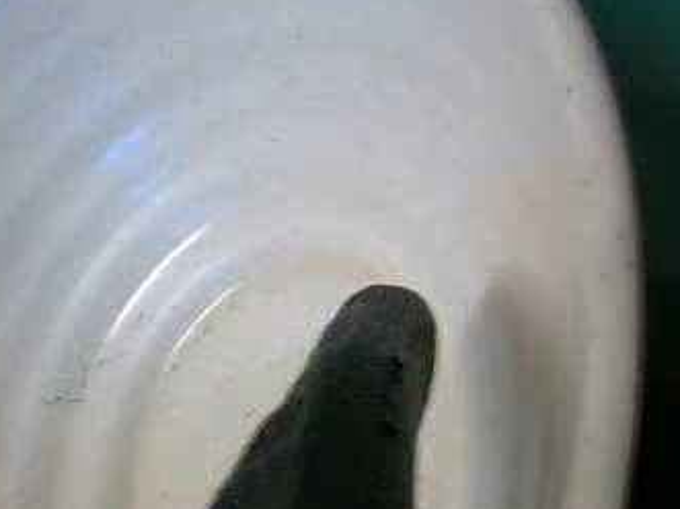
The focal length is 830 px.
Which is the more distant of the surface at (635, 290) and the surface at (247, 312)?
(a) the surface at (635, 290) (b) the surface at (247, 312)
b
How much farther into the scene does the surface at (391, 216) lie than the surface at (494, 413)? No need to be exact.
3 centimeters
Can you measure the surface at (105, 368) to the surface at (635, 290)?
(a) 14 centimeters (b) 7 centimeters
a
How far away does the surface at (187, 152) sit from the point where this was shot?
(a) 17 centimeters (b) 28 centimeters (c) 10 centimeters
a
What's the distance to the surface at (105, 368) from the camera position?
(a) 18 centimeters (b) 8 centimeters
a
